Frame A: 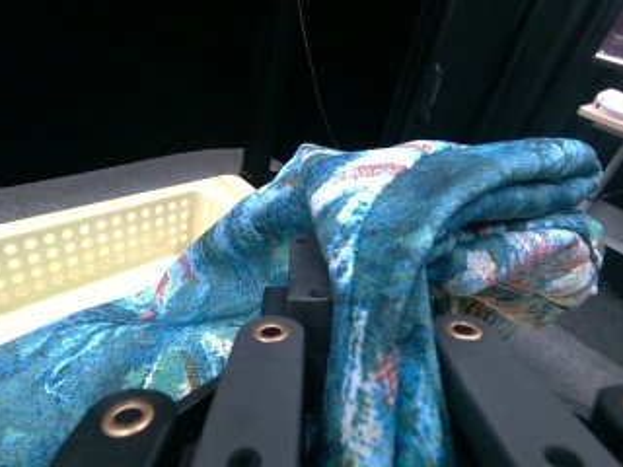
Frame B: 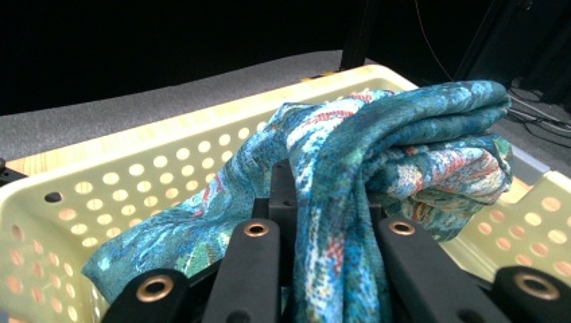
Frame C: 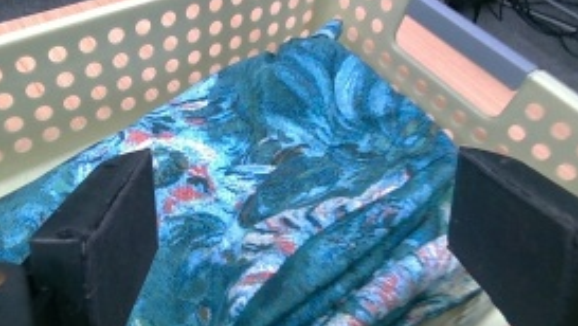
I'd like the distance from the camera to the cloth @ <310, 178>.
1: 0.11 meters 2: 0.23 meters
2
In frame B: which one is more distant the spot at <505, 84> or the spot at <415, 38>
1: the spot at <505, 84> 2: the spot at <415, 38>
1
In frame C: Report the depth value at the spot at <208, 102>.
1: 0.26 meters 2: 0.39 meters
1
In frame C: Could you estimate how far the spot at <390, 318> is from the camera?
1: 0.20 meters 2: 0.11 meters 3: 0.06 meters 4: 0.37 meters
1
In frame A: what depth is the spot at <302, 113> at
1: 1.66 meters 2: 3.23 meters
1
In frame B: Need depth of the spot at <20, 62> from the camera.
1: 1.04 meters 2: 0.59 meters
1
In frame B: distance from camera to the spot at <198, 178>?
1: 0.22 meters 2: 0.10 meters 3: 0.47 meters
1
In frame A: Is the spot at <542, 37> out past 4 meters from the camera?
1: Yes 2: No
2
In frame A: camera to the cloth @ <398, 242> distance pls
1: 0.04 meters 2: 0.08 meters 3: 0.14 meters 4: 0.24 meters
2
